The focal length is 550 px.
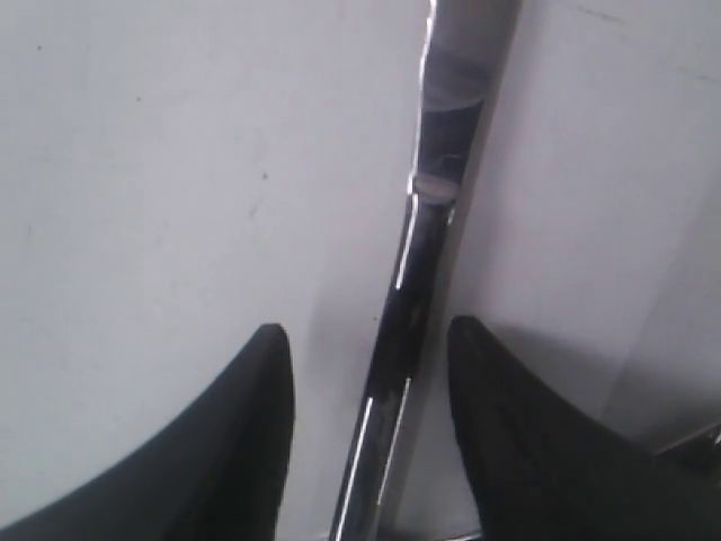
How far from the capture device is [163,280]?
0.141 m

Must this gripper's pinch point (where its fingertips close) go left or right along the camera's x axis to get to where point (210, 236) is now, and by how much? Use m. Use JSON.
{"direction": "left", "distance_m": 0.036}

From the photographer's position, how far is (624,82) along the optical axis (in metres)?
0.113

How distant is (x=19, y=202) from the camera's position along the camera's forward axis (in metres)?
0.148

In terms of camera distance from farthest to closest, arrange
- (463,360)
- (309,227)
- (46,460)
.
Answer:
(46,460) → (309,227) → (463,360)

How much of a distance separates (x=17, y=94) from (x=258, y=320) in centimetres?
8.6

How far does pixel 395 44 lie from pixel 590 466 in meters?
0.090

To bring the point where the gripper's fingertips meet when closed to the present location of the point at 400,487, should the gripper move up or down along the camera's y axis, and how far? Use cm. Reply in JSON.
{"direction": "down", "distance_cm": 2.6}

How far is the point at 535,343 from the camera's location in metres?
0.123

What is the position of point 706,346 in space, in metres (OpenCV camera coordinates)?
(0.071, 0.021, 0.115)

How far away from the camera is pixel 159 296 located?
142 millimetres

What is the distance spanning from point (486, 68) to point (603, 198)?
0.037 m

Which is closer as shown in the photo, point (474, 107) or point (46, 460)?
point (474, 107)

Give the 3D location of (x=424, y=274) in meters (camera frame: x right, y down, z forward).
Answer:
(0.015, 0.007, 0.125)

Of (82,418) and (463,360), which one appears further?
(82,418)

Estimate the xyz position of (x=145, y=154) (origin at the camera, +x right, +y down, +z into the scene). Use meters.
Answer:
(-0.053, -0.022, 0.138)

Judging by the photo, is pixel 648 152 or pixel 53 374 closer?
pixel 648 152

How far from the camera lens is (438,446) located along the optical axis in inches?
5.15

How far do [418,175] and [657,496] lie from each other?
76mm

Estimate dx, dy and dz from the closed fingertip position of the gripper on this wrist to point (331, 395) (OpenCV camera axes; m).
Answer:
(-0.006, 0.005, 0.015)

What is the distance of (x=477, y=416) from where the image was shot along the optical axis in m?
0.090

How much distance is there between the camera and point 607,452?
0.075 metres

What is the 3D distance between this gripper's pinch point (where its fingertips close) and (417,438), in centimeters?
2.3

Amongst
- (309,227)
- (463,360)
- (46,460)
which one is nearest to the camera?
(463,360)

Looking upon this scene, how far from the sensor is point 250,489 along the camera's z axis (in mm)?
93

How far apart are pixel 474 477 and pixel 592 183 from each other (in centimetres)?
6.4

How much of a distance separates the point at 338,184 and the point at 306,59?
2.9 centimetres
